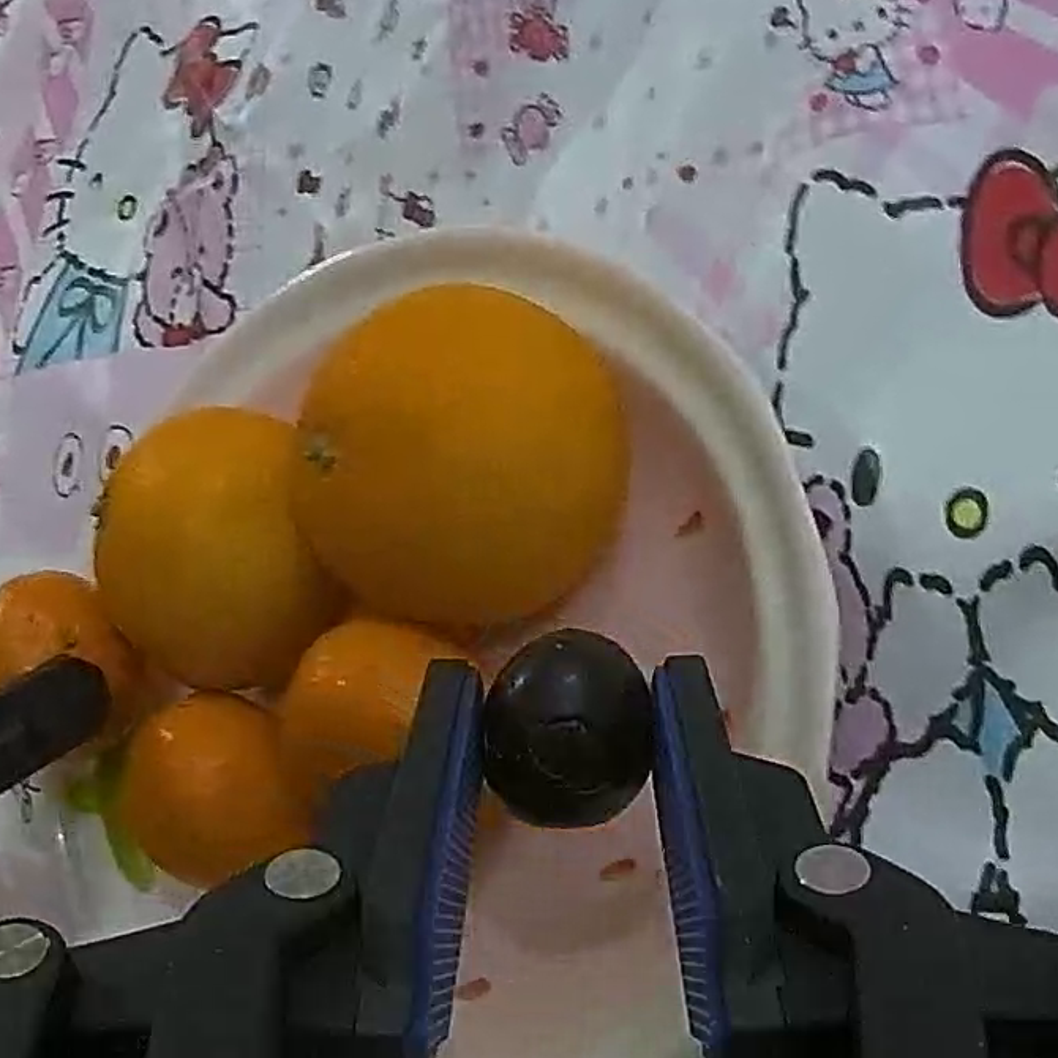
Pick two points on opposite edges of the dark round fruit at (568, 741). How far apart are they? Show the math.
Real size ≈ 2.5 cm
Endpoints: (568, 629), (568, 828)
Size in the image = 828 − 629 = 199 px
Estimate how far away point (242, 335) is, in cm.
22.9
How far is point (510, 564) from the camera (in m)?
0.16
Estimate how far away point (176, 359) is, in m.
0.26
